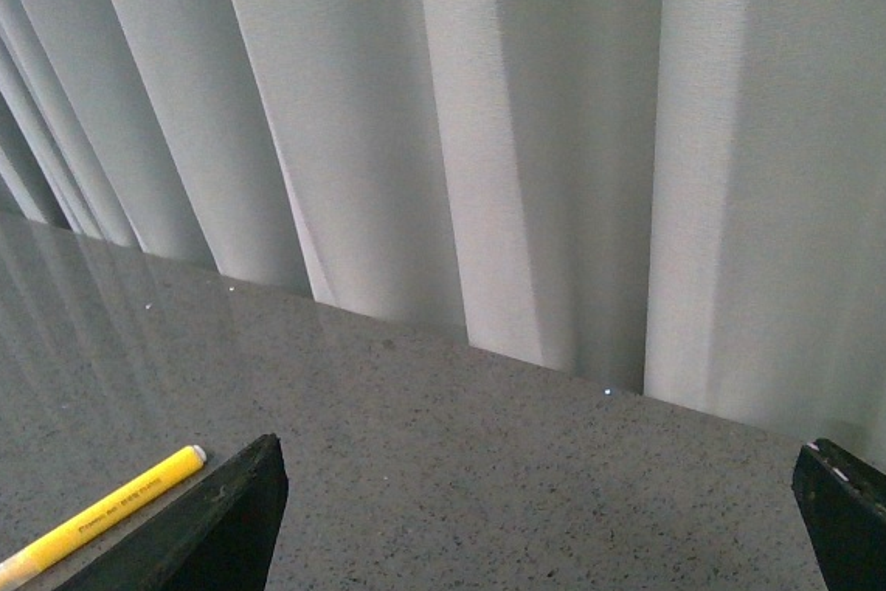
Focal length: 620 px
Operator: how far is the yellow marker away from the gripper tips
Robot: 34.1 centimeters
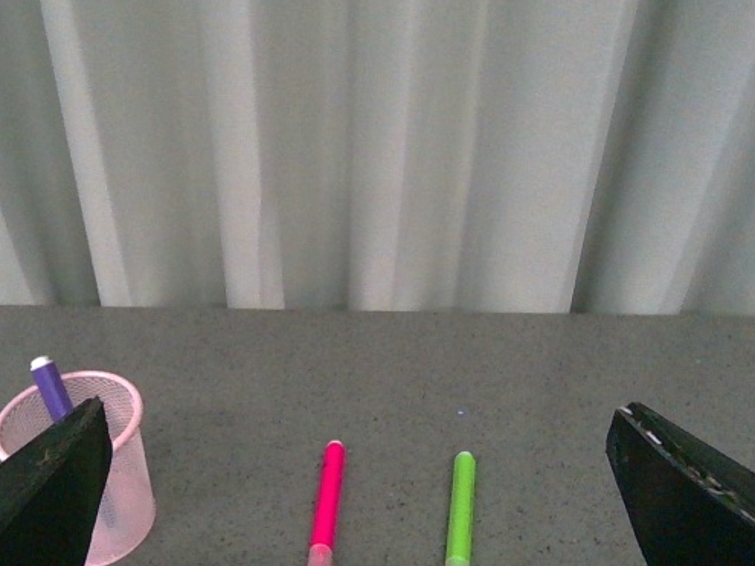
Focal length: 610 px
Operator: how far is the pink cup away from the gripper tips
Robot: 31.7 centimeters
